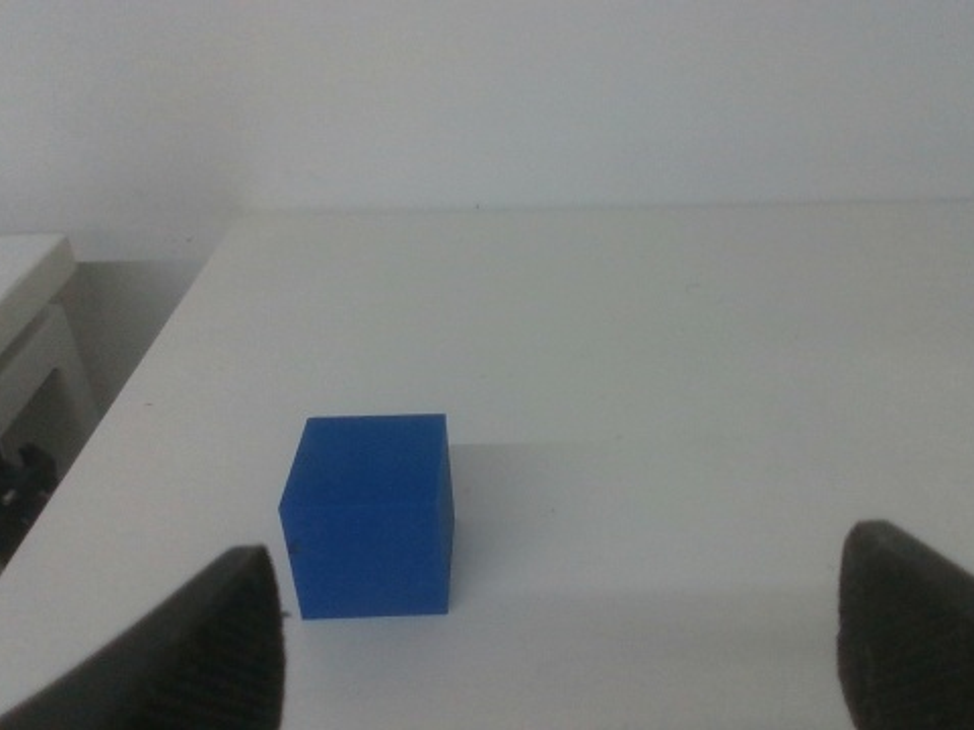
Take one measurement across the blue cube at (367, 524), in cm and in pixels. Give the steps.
Physical size ≈ 7.1 cm
Edges: (363, 415), (371, 618)
Size in pixels = sqrt((371 - 363)^2 + (618 - 415)^2) = 203 px
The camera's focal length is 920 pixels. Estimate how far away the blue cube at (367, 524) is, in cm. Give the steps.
Distance from the camera = focal length * physical size / size in pixels = 920 * 7.1 / 203 = 32.2 cm
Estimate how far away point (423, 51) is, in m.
0.581
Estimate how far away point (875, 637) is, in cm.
10.7
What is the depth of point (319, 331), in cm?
49.8
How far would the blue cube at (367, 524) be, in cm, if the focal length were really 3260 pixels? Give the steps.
Distance from the camera = focal length * physical size / size in pixels = 3260 * 7.1 / 203 = 114.0 cm
